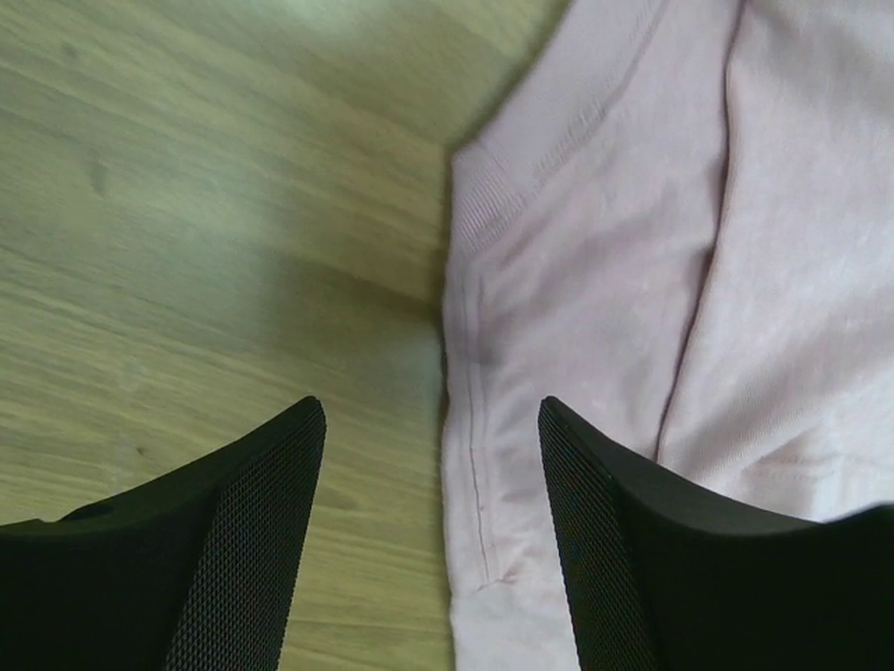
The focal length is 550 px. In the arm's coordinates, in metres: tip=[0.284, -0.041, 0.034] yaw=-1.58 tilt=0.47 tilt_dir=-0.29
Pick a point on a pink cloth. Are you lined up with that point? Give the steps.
Pink cloth: pixel (672, 264)
Going straight down, the gripper lands at: (421, 362)
Error right in the image ≈ 0.078 m
Error up in the image ≈ 0.029 m
Image right, in the arm's axes = (cos(yaw), sin(yaw)) = (cos(-1.58), sin(-1.58)) = (-0.009, -1.000)
Image up, in the arm's axes = (-sin(yaw), cos(yaw)) = (1.000, -0.009)
Move = error right × image right + error up × image up = 0.078 × (-0.009, -1.000) + 0.029 × (1.000, -0.009) = (0.028, -0.078) m
Goal = tip + move = (0.284, -0.041) + (0.028, -0.078) = (0.312, -0.119) m
Distance to move = √(0.028² + (-0.078)²) = 0.083 m
Lined up (within 0.02 m)? 0.083 ≥ 0.02, so no
